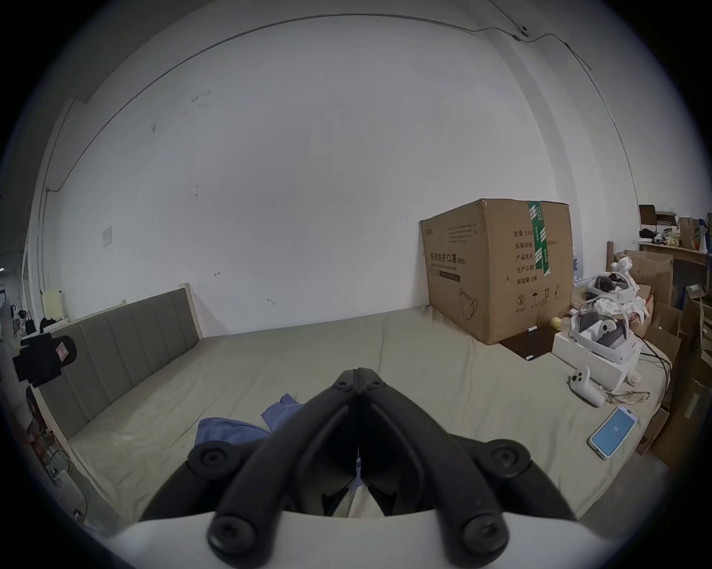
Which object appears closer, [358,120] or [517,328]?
[517,328]

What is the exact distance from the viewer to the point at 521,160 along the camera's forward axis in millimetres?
1085

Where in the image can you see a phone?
[613, 431]

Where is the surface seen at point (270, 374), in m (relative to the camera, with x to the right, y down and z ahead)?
(-0.302, 0.319, 0.666)

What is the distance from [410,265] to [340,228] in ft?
1.491

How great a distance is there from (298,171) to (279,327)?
939 mm

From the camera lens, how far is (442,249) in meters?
0.933

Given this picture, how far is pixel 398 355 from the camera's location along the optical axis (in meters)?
0.692

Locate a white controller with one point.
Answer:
(584, 384)

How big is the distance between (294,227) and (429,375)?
3.263 feet

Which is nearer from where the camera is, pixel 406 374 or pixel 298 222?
pixel 406 374

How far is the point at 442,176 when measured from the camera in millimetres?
1115

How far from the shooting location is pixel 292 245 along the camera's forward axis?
44.99 inches

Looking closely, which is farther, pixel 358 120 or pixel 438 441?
pixel 358 120

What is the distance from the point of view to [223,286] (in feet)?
3.776

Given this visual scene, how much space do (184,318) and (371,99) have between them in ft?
6.001

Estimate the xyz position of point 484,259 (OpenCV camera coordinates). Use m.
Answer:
(0.426, -0.085, 0.612)

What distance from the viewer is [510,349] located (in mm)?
558

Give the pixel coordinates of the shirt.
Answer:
(234,427)

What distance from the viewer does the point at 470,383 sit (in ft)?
1.523
